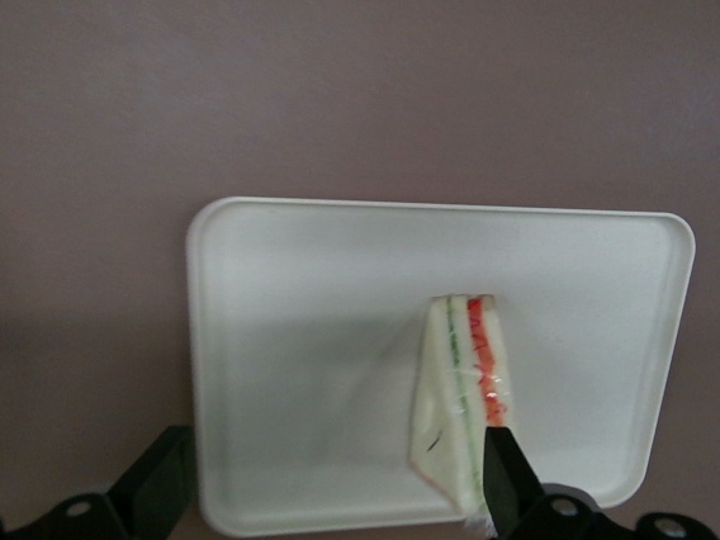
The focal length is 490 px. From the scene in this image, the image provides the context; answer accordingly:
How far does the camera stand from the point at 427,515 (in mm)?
411

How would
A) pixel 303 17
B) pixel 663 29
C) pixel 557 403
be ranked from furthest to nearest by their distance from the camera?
pixel 557 403 → pixel 663 29 → pixel 303 17

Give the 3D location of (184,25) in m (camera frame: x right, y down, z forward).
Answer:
(-0.107, -0.148, 0.304)

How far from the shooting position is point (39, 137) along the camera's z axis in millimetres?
309

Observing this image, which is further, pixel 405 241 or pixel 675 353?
pixel 675 353

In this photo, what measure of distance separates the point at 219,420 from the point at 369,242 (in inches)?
6.79

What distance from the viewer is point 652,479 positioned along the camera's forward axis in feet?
1.43

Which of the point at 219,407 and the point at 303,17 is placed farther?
the point at 219,407

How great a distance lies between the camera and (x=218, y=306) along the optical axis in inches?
13.62

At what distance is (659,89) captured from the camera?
34.9cm

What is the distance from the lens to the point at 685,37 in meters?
0.34

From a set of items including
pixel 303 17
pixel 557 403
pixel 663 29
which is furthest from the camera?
pixel 557 403

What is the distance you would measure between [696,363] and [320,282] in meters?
0.33

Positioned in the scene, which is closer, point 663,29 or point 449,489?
point 449,489

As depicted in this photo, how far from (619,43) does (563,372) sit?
0.819ft

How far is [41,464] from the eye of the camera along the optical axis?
1.183 feet

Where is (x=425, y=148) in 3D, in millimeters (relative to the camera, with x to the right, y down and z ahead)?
(45, -84, 339)

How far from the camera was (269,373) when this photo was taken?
36.3 centimetres

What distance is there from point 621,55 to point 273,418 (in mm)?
366

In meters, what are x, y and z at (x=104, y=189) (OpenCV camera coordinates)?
(-0.164, -0.052, 0.321)

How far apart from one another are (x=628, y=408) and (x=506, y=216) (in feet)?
0.69

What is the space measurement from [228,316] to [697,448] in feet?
1.41

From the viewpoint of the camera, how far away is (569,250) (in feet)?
1.21
